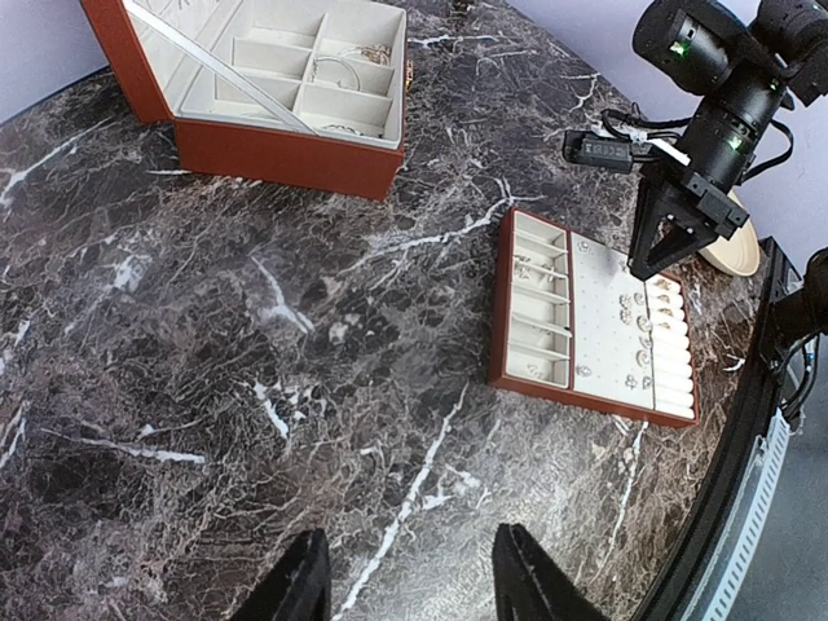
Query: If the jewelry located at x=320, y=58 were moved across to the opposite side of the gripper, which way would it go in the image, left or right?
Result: right
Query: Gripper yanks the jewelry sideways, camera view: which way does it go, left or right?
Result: right
